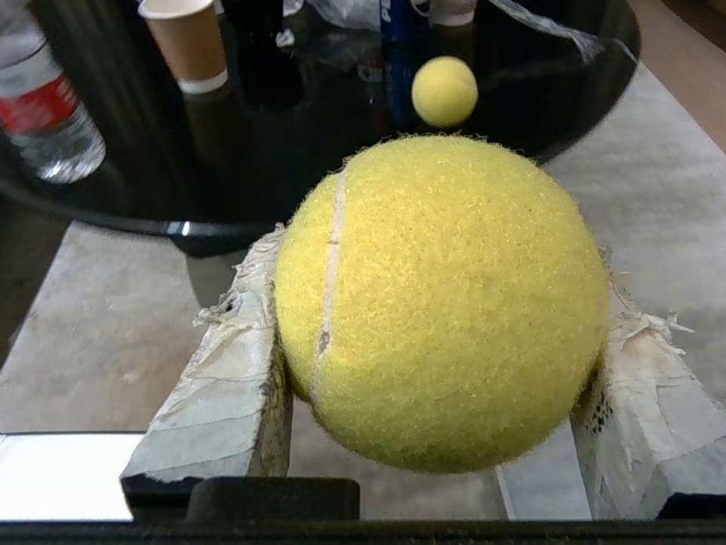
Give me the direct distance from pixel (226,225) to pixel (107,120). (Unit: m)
0.256
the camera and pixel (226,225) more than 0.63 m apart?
Nope
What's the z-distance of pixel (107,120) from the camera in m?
0.578
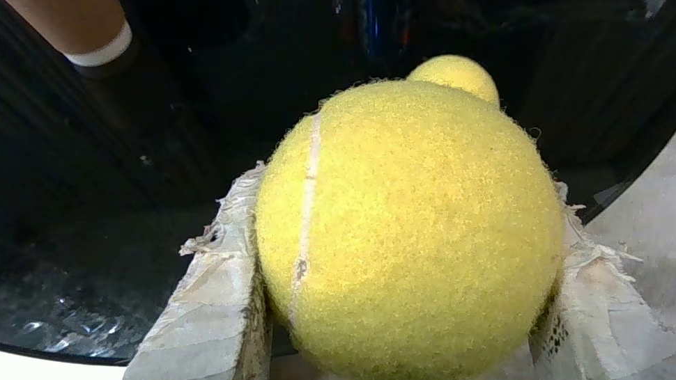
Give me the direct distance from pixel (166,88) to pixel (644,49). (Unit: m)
0.385
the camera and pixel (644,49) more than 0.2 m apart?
Yep
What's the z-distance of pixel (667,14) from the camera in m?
0.365
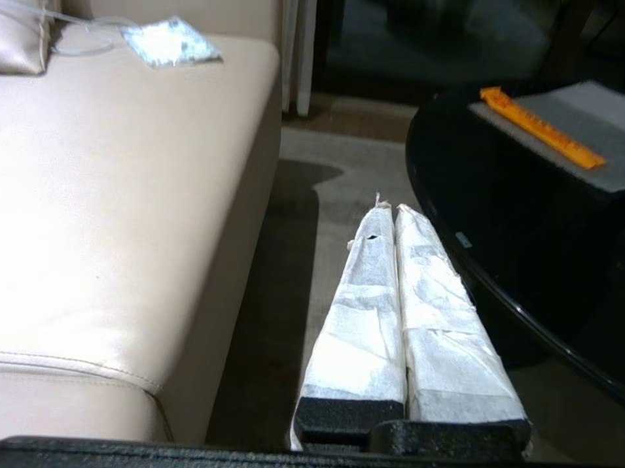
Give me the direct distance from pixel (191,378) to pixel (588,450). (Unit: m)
0.757
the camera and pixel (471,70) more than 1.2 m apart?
Yep
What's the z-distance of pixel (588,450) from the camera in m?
0.748
